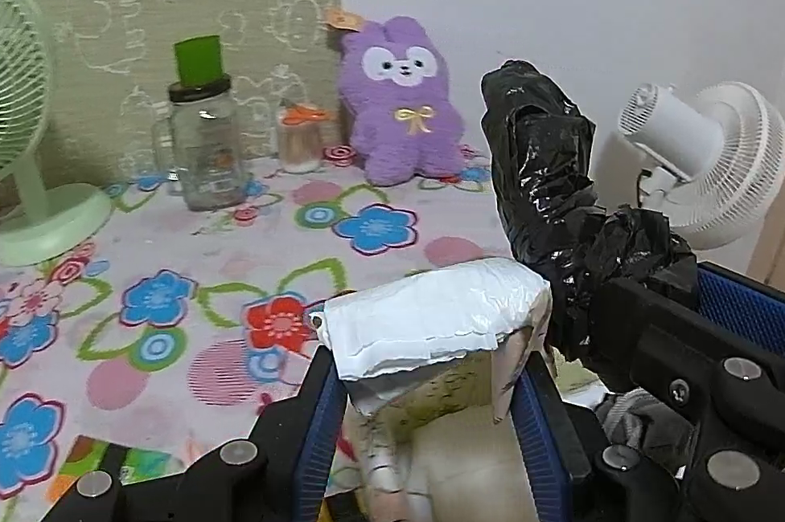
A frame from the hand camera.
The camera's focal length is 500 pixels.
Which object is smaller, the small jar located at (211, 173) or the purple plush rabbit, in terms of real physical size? The small jar.
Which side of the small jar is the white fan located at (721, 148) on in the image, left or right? Right.
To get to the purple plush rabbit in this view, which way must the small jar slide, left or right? Right.
